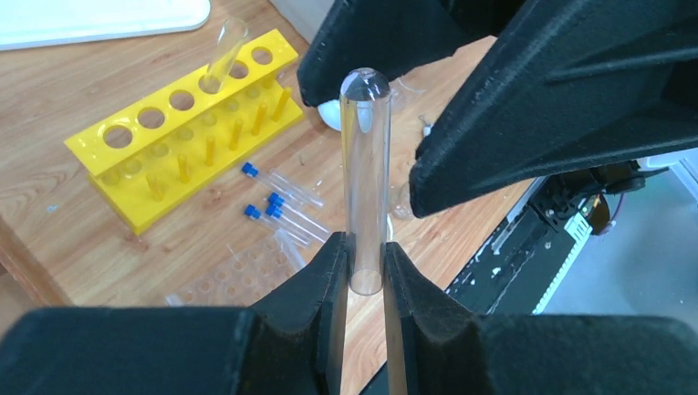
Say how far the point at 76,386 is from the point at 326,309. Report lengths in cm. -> The distance is about 5.4 centimetres.
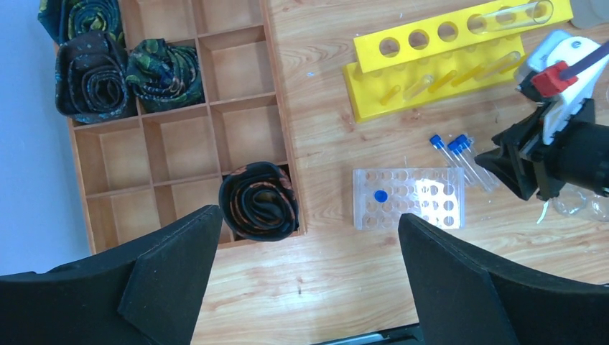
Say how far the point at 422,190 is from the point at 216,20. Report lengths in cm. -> The distance is about 35.5 centimetres.
